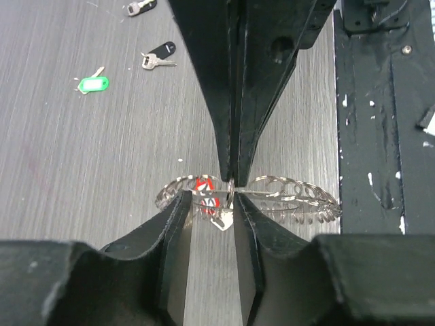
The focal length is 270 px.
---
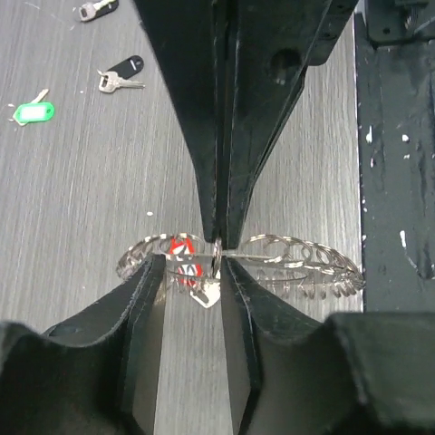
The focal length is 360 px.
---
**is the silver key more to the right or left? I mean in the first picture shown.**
left

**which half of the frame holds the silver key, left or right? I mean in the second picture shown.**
left

